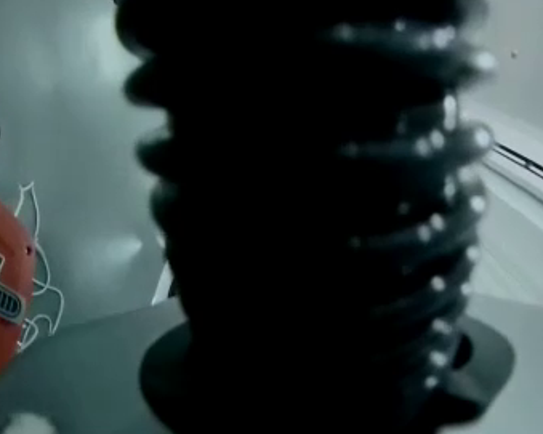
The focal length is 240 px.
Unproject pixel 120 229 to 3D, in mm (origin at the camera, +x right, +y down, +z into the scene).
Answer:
(-731, 87, 1149)

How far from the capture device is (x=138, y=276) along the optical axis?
125.0 centimetres

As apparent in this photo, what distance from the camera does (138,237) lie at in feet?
4.253

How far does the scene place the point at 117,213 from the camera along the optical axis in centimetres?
113.1

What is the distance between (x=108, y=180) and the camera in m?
1.065

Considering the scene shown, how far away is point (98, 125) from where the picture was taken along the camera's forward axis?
3.189ft

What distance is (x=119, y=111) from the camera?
3.689 ft

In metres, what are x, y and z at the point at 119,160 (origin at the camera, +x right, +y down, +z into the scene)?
(-0.782, -0.246, 1.152)

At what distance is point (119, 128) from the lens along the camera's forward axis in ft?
3.738

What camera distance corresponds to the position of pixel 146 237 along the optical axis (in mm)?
1386

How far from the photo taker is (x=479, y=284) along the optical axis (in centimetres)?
199.7

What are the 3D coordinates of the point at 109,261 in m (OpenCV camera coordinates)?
(-0.716, 0.223, 1.040)
